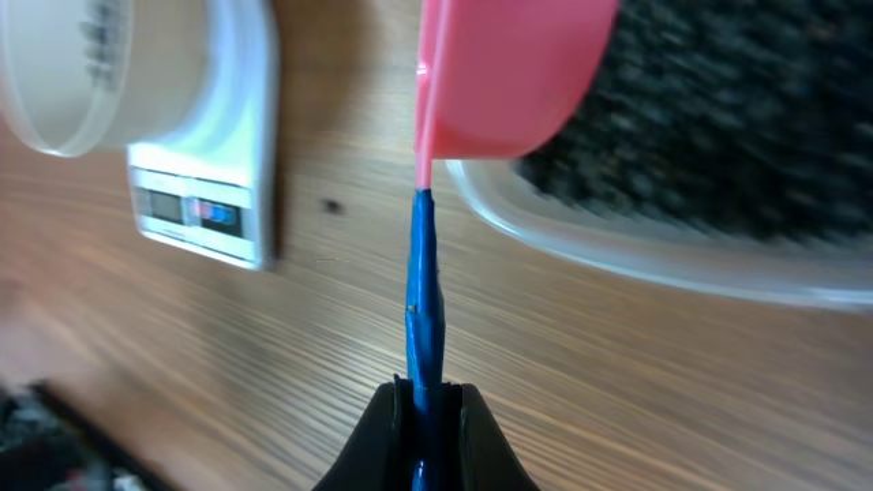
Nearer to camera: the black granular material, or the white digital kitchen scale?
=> the black granular material
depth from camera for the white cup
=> ~32.0 centimetres
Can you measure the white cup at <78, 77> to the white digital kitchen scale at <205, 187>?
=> ~12.2 centimetres
